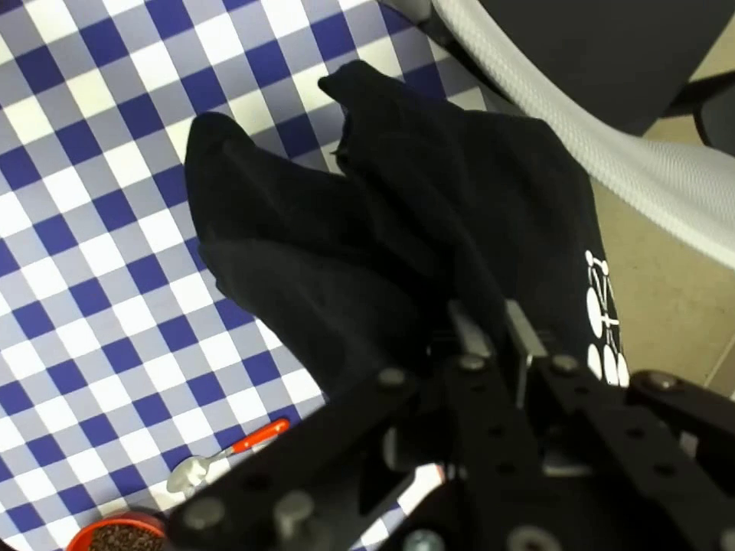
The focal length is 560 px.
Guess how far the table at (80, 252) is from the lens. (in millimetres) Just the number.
705
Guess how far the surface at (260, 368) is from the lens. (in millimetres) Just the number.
764
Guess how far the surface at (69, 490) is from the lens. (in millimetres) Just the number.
804
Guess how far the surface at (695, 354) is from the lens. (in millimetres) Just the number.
1792
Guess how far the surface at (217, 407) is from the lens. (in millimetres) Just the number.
778
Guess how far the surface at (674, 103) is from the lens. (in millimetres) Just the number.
971
